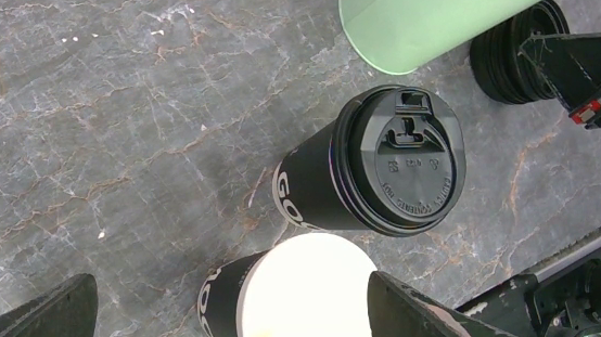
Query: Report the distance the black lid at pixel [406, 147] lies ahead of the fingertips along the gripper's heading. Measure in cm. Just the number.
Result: 12.1
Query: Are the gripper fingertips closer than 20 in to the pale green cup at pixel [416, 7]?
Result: Yes.
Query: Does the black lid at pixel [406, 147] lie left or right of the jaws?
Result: right
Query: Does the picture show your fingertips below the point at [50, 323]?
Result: No.
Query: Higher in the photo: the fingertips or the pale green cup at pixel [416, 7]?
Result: The pale green cup at pixel [416, 7].
